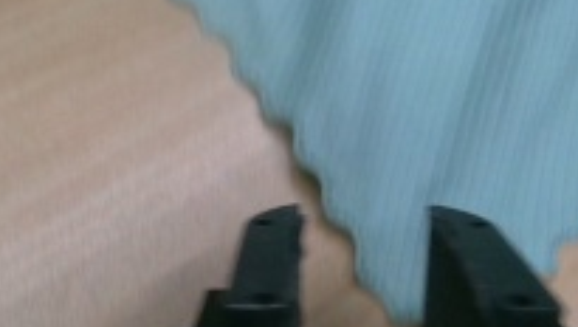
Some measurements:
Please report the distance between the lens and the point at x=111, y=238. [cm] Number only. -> 12.5
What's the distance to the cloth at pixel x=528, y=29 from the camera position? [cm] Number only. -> 16.3
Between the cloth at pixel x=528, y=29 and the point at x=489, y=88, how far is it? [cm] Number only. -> 2.4
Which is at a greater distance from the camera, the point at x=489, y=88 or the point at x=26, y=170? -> point at x=489, y=88
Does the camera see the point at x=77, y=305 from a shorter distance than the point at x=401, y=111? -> Yes.
